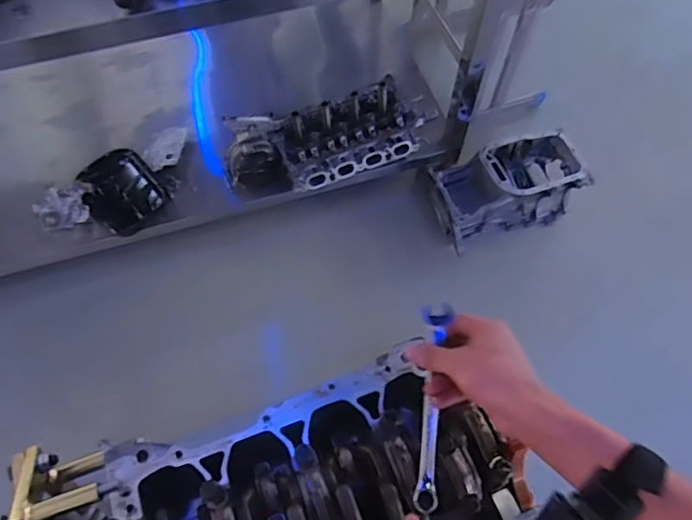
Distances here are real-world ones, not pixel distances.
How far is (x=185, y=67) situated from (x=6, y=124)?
0.57 m

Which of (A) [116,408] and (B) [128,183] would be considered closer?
(B) [128,183]

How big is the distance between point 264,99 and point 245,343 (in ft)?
2.84

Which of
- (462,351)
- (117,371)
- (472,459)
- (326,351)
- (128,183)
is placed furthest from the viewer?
(326,351)

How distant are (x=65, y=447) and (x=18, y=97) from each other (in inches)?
41.93

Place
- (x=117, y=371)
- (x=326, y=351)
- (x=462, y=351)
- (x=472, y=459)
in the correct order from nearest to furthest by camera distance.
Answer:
(x=462, y=351)
(x=472, y=459)
(x=117, y=371)
(x=326, y=351)

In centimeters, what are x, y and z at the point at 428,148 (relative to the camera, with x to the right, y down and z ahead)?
(24.1, -32.7, 165.4)

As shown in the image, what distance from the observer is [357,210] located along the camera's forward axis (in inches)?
73.61

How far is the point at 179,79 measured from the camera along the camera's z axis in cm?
188.6

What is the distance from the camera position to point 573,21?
6.772ft

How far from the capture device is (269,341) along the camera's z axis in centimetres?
201.8

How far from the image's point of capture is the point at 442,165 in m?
1.77

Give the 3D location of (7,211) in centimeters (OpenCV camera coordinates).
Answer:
(-105.7, -15.2, 176.2)

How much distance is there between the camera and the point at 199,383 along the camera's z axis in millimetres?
1946

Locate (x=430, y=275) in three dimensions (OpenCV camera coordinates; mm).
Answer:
(282, 51, 1892)

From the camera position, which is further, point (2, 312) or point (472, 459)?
point (2, 312)

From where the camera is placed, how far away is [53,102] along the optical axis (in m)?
1.76

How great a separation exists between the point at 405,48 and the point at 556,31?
0.59m

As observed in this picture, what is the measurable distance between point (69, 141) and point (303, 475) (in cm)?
167.9

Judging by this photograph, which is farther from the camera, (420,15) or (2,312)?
(420,15)

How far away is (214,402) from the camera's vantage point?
6.459 ft

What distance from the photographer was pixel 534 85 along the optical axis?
7.208 feet

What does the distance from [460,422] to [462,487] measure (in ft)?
0.21
